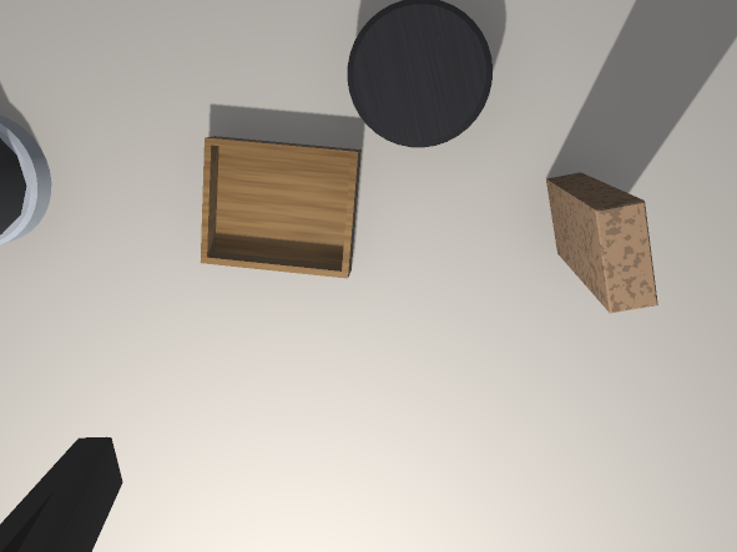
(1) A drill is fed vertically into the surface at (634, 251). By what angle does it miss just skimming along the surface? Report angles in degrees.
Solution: 90
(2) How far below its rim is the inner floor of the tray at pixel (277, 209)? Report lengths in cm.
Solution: 1.7
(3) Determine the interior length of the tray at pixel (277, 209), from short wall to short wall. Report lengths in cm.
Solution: 8.8
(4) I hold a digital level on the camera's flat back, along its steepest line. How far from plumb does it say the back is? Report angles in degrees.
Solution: 75
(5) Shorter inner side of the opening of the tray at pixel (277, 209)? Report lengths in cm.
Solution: 7.3
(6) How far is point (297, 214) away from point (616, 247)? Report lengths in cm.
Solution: 21.3
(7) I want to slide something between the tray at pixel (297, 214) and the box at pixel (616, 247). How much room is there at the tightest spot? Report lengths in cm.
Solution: 11.9
